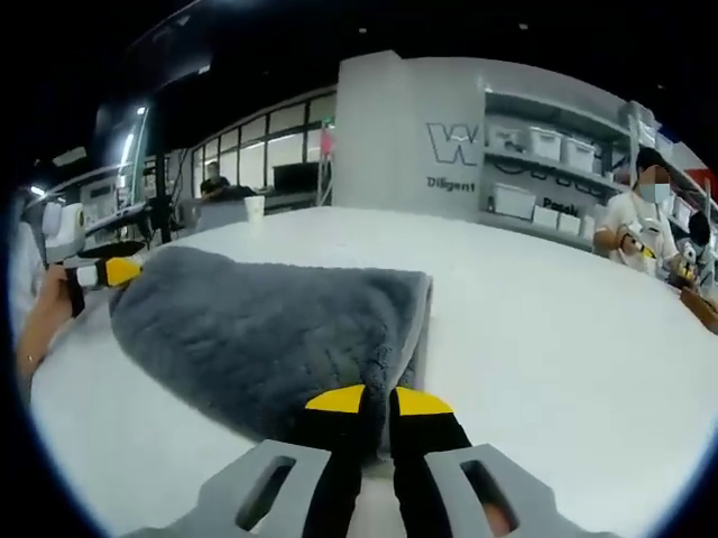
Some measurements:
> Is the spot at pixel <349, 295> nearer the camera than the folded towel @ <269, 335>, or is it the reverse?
the folded towel @ <269, 335>
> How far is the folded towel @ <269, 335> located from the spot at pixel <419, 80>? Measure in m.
3.00 metres
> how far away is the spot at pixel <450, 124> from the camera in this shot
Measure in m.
2.06 metres
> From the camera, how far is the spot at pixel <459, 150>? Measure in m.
2.13 metres
